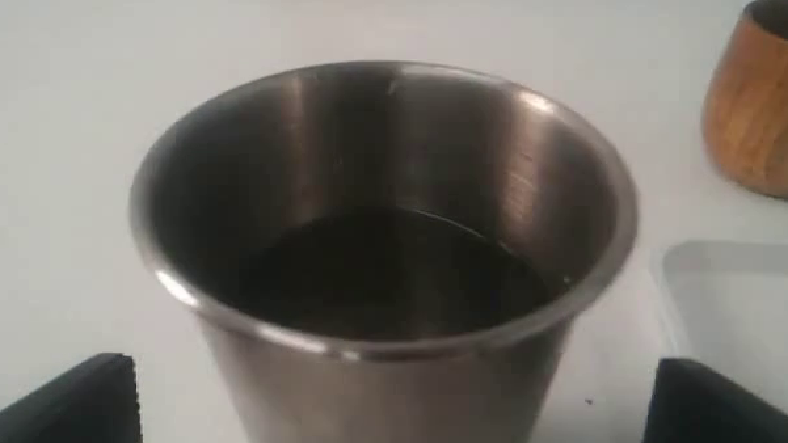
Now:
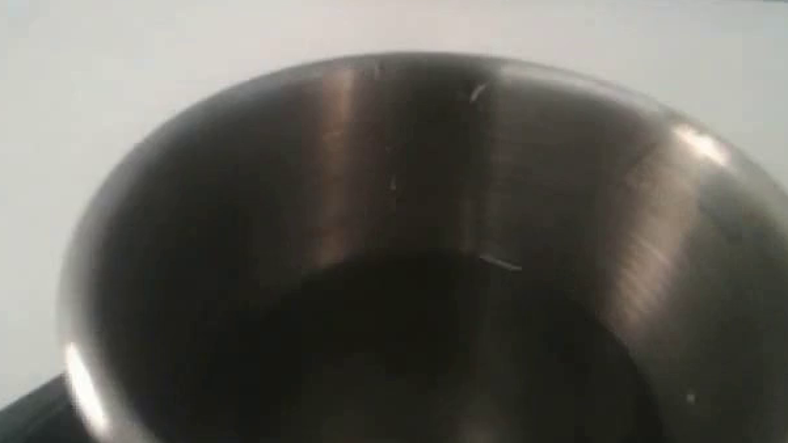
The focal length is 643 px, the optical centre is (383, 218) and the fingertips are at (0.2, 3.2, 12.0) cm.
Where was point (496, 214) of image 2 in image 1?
[415, 175]
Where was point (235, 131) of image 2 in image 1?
[224, 128]
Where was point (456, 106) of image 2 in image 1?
[380, 99]
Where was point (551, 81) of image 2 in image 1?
[440, 75]
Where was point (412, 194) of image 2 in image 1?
[354, 166]
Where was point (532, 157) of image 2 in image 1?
[437, 132]
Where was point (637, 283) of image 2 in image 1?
[518, 206]
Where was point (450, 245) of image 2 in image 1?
[386, 202]
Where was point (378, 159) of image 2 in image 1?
[327, 144]
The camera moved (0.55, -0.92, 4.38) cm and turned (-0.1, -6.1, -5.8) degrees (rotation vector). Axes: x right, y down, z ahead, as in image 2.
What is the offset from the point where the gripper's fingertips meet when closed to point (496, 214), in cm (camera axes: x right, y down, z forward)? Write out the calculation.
Same point in image 1: (415, 175)
Lens distortion: small
Without the rotation = (415, 175) rotated by (0.1, 6.1, 5.8) degrees = (488, 180)
Disparity in y = 180 - 214 = -34 px
Pixels from centre = 180 - 218 = -38 px
Depth = (focal length * move down - pixels from centre * move ahead) / disparity = (643 * (-0.92) - (-38) * 4.38) / (-34) = (-591.56 - (-166.44)) / (-34) = -425.12 / (-34) = 12.5 cm
Right of the camera = (x - centre x) * depth / focal length = (496 - 383) * 12.5 / 643 = 2.2 cm
Down from the camera = (y - centre y) * depth / focal length = (214 - 218) * 12.5 / 643 = -0.1 cm
Offset = (right, down, depth) - fingertips = (2.2, -0.1, 12.5) - (0.2, 3.2, 12.0) = (2.0, -3.3, 0.5) cm
Would the fingertips close on that exact spot? no
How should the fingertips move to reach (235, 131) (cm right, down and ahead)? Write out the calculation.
Same point in image 1: (224, 128)
Lens distortion: small
Without the rotation = (224, 128) rotated by (0.1, 6.1, 5.8) degrees = (305, 117)
Disparity in x = 305 - 235 = 70 px
Pixels from centre = 305 - 383 = -78 px
Depth = (focal length * move right - pixels from centre * move ahead) / disparity = (643 * 0.55 - (-78) * 4.38) / 70 = (353.65 - (-341.64)) / 70 = 695.29 / 70 = 9.9 cm
Right of the camera = (x - centre x) * depth / focal length = (235 - 383) * 9.9 / 643 = -2.3 cm
Down from the camera = (y - centre y) * depth / focal length = (131 - 218) * 9.9 / 643 = -1.3 cm
Offset = (right, down, depth) - fingertips = (-2.3, -1.3, 9.9) - (0.2, 3.2, 12.0) = (-2.5, -4.5, -2.1) cm
Would the fingertips close on that exact spot? no
